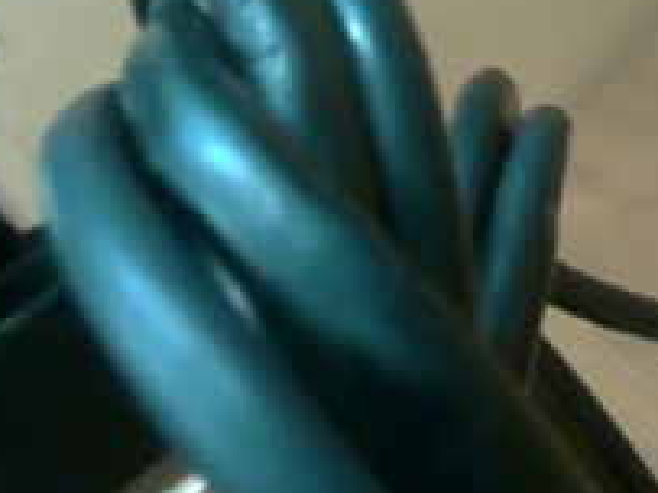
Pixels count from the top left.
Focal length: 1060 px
Less than 200 centimetres between the lens and the spot at pixel column 487, row 14?
Yes.
Range to the spot at pixel column 21, row 270?
18.1 centimetres.
I wonder if the spot at pixel column 435, row 11 is further away from the camera than the spot at pixel column 14, row 458.
Yes.
If I drew a straight line from the spot at pixel column 59, row 449 to the spot at pixel column 53, row 351, how long would it be?
1.9 centimetres.
If you stretched a string from the spot at pixel column 14, row 458 straight to the spot at pixel column 21, row 270, how long would it be?
3.2 centimetres.
I'm trying to figure out if the spot at pixel column 594, row 196 or the spot at pixel column 59, row 449 is closer to the camera. Which?
The spot at pixel column 59, row 449.
From where this photo was taken, how far away is the spot at pixel column 53, row 351?
18.2 centimetres.
